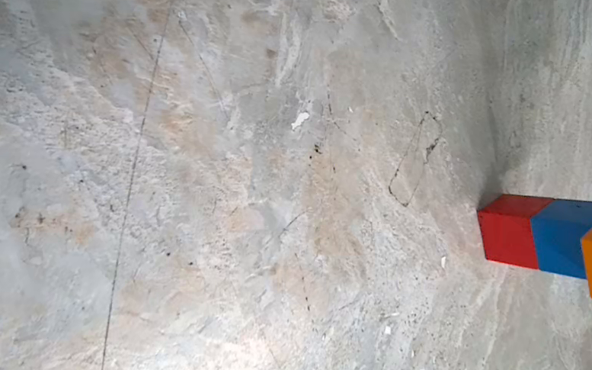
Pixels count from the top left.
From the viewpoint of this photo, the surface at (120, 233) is 20.9 cm away.
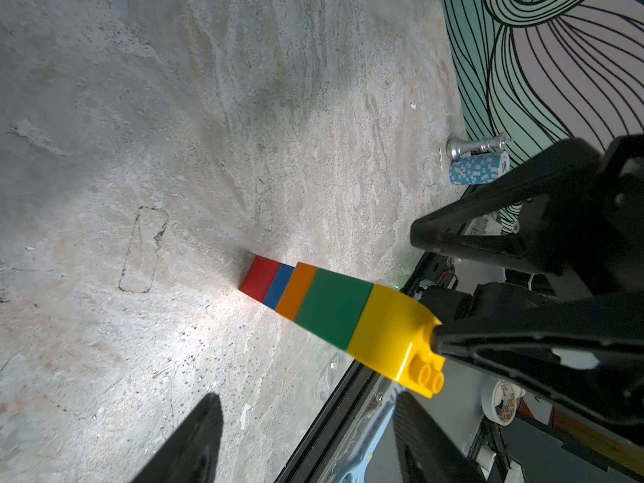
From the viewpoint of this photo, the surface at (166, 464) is 6.2 cm away.
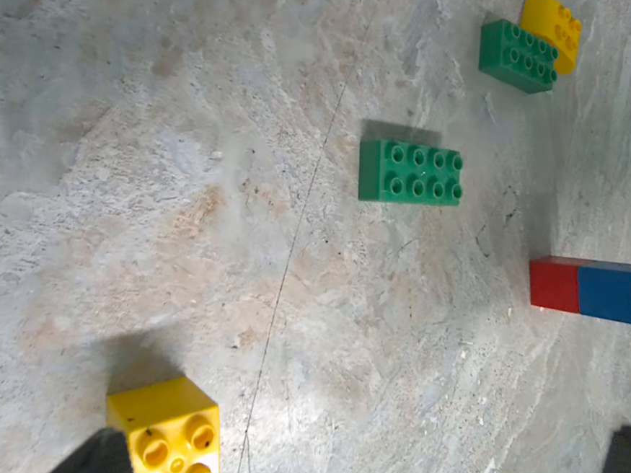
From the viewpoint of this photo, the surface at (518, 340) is 36.0 cm away.
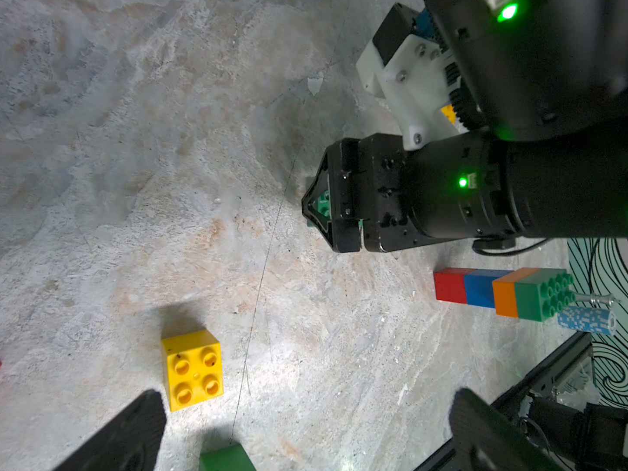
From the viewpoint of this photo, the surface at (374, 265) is 31.4 cm away.
